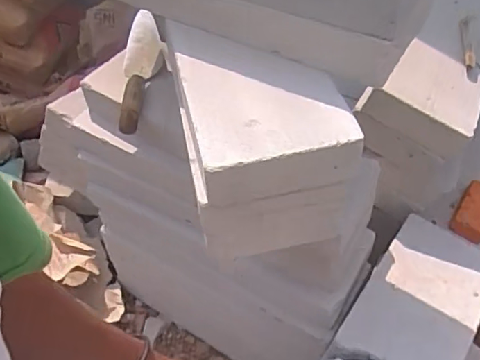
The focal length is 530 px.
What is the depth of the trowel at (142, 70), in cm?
104.6
